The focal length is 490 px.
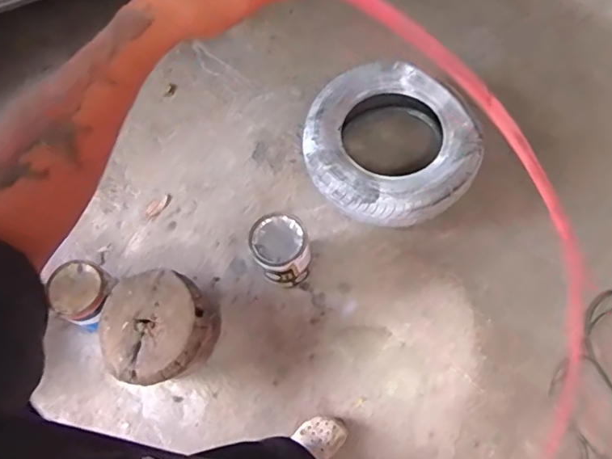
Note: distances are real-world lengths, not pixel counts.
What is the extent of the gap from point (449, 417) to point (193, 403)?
702mm

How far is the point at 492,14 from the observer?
199.6cm

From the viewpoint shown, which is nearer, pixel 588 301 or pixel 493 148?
pixel 588 301

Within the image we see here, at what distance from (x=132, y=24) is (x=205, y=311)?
1.004 m

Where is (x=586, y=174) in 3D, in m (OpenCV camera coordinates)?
(0.911, -0.180, 1.551)

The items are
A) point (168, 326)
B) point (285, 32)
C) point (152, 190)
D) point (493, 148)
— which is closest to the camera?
point (168, 326)

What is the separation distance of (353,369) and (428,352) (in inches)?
8.66

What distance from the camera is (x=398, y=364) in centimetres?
138.7

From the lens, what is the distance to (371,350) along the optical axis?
1408 mm

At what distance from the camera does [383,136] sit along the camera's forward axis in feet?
5.399

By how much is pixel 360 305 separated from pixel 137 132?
0.999 metres

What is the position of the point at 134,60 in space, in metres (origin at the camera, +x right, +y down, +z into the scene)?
(-0.124, -0.123, 0.370)

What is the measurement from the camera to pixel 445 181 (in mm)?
1420

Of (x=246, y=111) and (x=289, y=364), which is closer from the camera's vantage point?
(x=289, y=364)

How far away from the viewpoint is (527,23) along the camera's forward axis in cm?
193.7

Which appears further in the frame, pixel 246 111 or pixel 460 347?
pixel 246 111

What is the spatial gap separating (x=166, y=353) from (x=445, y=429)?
75.3 cm

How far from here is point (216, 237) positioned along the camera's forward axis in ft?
5.211

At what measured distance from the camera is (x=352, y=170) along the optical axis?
1.469 metres

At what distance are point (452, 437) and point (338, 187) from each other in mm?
763

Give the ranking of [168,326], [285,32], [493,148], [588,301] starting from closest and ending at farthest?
1. [168,326]
2. [588,301]
3. [493,148]
4. [285,32]

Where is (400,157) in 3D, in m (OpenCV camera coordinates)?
(0.321, -0.245, 1.658)

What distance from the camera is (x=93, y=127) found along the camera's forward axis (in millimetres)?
372
